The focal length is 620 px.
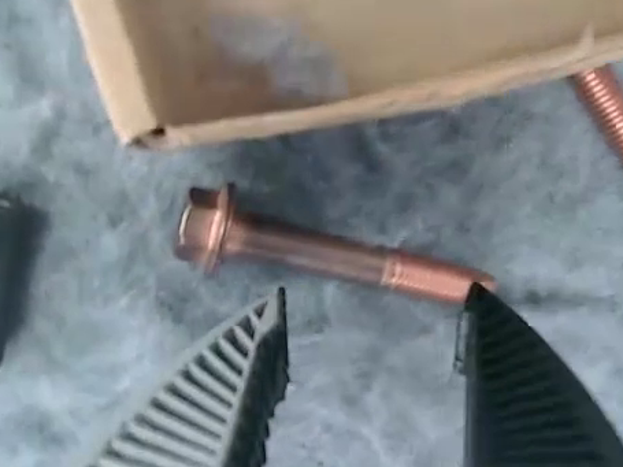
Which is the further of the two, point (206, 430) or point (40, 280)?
point (40, 280)

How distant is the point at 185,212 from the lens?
0.129m

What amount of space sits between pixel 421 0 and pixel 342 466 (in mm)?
109

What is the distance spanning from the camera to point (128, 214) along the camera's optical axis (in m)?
0.133

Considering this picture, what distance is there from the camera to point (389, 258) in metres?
0.138

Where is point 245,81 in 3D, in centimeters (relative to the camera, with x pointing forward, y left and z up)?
(13.7, 1.4, 3.3)

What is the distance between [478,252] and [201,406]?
3.03 inches

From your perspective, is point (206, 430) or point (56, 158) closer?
point (206, 430)

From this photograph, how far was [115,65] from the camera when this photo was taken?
0.092 metres

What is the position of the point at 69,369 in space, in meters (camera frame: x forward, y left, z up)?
(0.138, 0.052, -0.029)

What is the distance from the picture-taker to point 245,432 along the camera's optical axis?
9.7cm

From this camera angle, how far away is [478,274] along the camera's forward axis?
145mm

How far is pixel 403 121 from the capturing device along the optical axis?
13.8 cm

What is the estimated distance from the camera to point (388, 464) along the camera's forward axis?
149 millimetres

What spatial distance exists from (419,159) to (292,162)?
29 millimetres

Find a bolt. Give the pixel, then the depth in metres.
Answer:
(326, 251), 0.135 metres

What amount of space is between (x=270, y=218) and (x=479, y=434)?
65 millimetres

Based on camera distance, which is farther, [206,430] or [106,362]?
[106,362]
